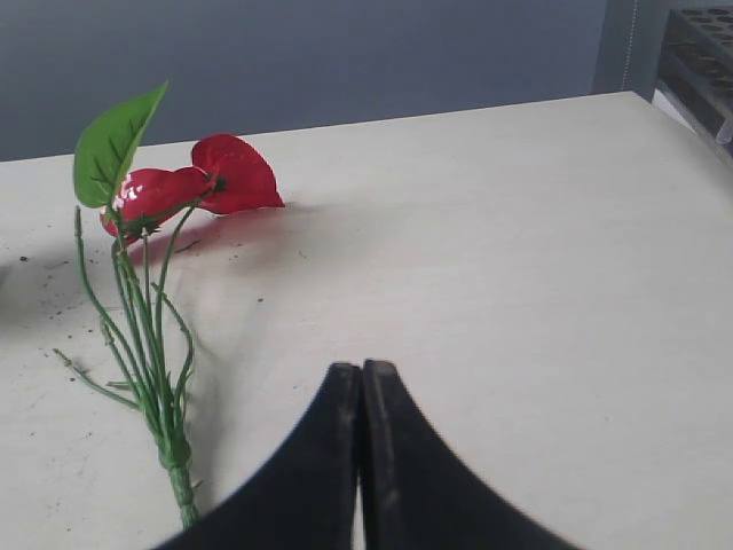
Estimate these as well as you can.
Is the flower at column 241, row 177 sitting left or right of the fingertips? Left
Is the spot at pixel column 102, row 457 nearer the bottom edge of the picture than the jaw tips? Yep
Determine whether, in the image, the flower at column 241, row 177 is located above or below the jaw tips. Above
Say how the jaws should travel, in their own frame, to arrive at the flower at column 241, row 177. Left: 4.0 inches, down: 1.5 inches, forward: 14.9 inches
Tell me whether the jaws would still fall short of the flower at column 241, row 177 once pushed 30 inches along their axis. Nope
